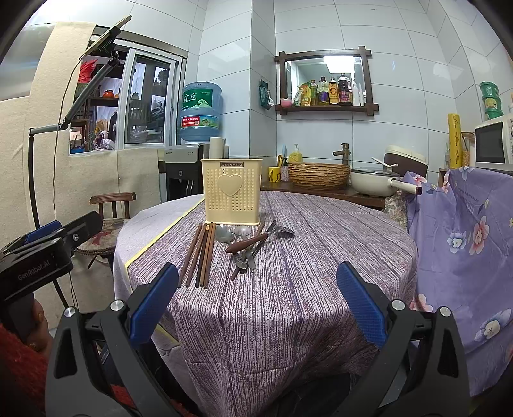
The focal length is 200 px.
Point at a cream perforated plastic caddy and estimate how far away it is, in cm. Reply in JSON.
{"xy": [230, 181], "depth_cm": 44.0}
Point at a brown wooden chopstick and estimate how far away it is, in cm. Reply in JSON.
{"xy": [198, 229], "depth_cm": 41.5}
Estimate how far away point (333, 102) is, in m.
1.14
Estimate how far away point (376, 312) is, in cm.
6.5
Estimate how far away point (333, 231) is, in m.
0.43
